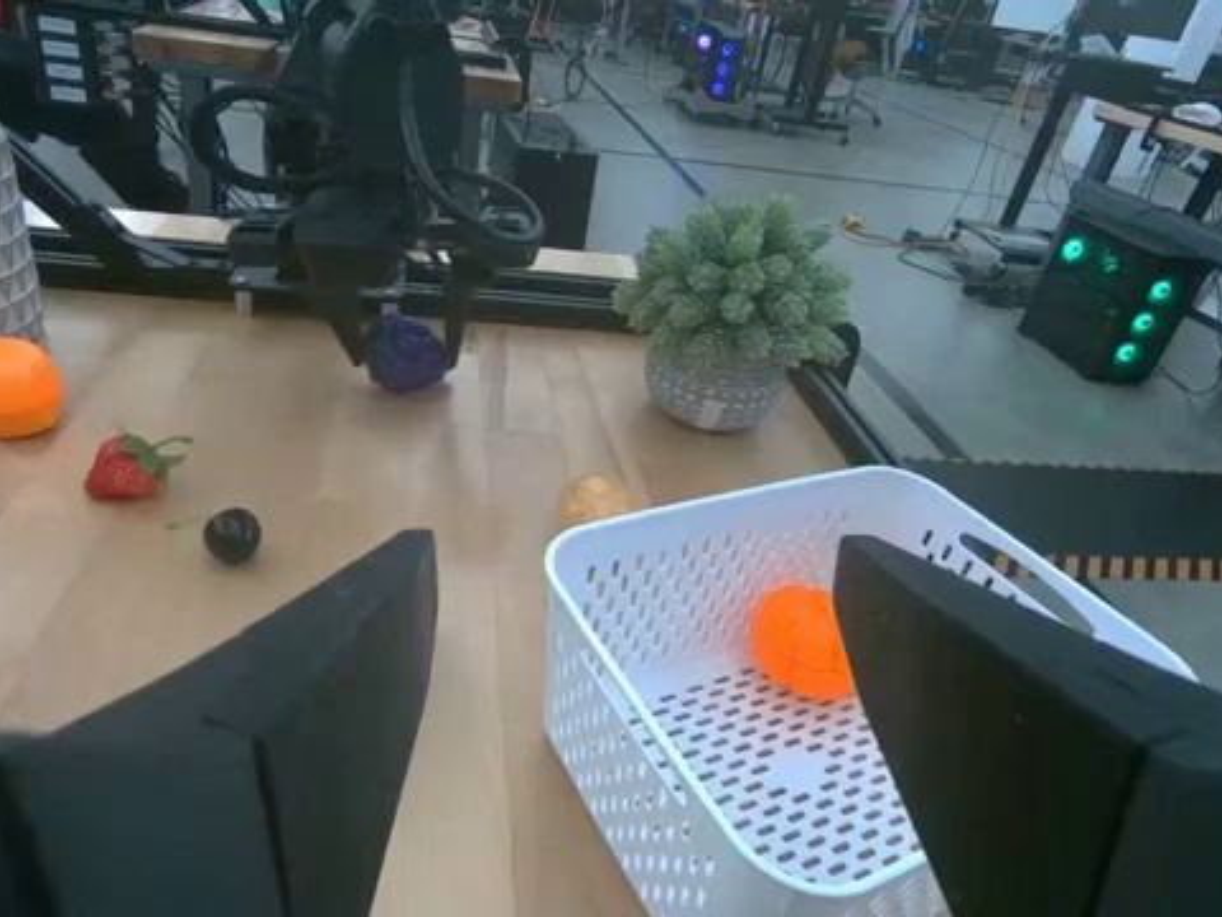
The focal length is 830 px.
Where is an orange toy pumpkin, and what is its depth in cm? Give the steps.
Pixel: (3, 383)
Endpoints: (5, 340), (5, 436)
Apparent size = 436 - 340 = 96 px
Actual size ≈ 5.1 cm
Depth = focal length * actual size / apparent size = 830 * 5.1 / 96 = 44.1 cm
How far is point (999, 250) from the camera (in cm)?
369.7
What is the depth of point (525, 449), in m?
0.508
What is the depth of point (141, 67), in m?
1.804
